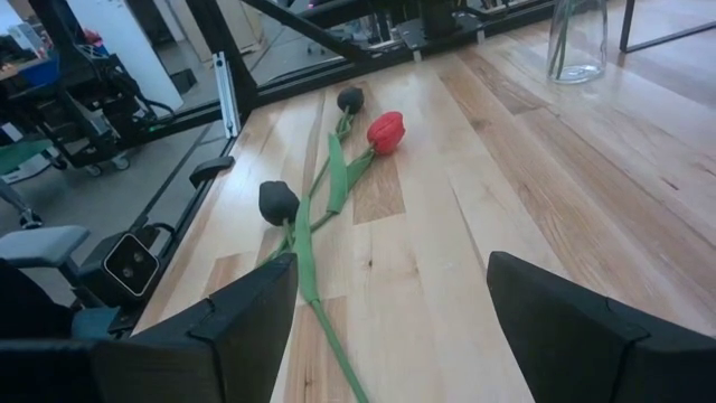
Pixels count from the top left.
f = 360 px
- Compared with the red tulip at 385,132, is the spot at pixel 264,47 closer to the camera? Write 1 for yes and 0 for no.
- 0
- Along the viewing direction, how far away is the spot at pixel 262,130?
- Approximately 56.5 cm
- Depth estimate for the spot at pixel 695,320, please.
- Approximately 17.7 cm
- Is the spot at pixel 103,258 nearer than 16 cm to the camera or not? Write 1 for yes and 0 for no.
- 0
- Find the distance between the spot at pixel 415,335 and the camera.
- Approximately 21.4 cm
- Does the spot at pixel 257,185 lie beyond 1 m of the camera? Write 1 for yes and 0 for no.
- 0
